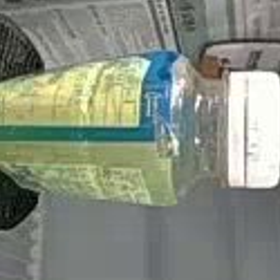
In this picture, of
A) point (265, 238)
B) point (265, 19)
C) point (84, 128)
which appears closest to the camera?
point (84, 128)

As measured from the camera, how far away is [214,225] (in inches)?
19.98

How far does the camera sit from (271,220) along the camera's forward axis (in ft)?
1.632

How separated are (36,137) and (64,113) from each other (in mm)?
11

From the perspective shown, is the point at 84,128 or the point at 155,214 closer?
the point at 84,128

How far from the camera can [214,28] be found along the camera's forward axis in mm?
293

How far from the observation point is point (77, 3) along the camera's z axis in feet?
0.896

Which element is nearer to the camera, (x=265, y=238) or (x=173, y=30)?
(x=173, y=30)

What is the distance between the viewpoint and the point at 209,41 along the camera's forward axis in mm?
306

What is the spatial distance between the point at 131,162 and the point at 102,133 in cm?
1.3

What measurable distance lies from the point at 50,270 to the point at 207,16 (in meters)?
0.347

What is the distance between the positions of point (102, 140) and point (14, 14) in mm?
162

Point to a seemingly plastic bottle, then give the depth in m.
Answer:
[103, 126], 0.152 m

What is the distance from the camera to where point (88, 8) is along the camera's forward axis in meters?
0.277

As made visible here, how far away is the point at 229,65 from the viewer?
1.066ft

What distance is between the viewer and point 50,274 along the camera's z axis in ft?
1.728

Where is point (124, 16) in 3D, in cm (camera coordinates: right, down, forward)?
(-0.9, -7.2, 28.4)

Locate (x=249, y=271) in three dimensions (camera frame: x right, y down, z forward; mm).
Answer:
(111, 133, 487)
